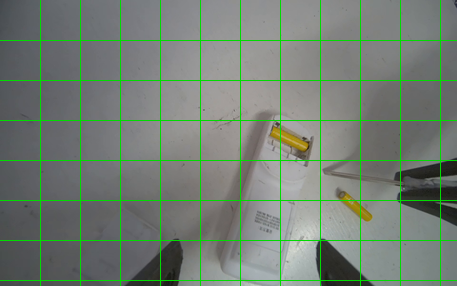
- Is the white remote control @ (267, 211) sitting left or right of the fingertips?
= right
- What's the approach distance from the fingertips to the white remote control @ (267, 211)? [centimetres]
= 4.8
